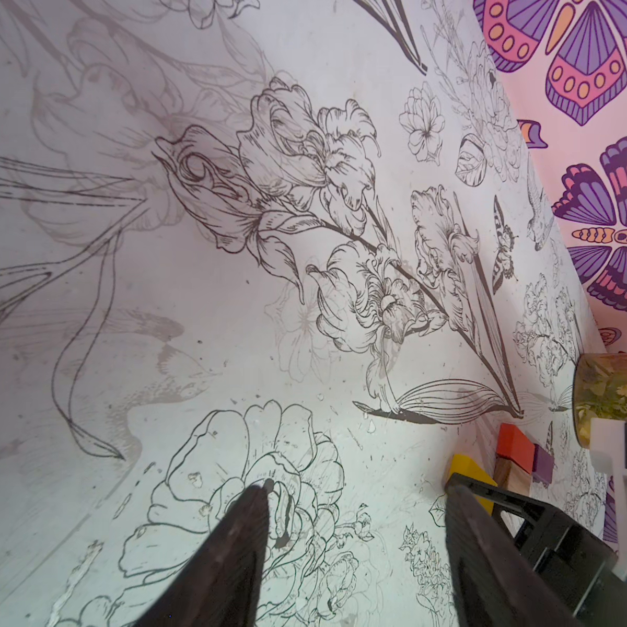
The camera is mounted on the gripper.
<question>how much to nudge the hand left or right for the yellow rectangular block near (465, 466)
I need it in inches.</question>
<answer>About 3.4 inches to the right.</answer>
<question>sideways move needed to align with the purple block near (542, 458)? I need it in inches.</question>
<answer>It comes to 8.1 inches to the right.</answer>
<question>fingertips to the purple block near (542, 458), forward component along the gripper's axis only? I need it in inches.</question>
<answer>It's 8.7 inches.</answer>
<question>Robot, how far forward along the gripper's pointing direction is the yellow rectangular block near (465, 466) from your fingertips? I need it in inches.</question>
<answer>5.5 inches ahead.</answer>
